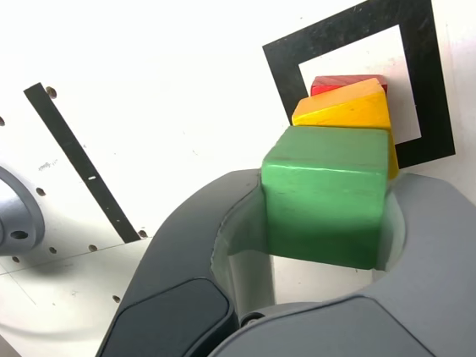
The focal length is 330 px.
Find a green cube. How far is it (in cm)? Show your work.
Pixel: (325, 173)
Endpoints: (264, 191), (384, 200)
Size in pixels = √((384 − 264)² + (200 − 191)²) = 120 px
Actual size ≈ 3.7 cm
Distance from the camera = focal length × actual size ÷ size in pixels = 330 × 3.7 ÷ 120 = 10.2 cm
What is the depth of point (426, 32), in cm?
18.8
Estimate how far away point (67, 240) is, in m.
0.33
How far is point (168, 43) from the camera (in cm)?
21.9
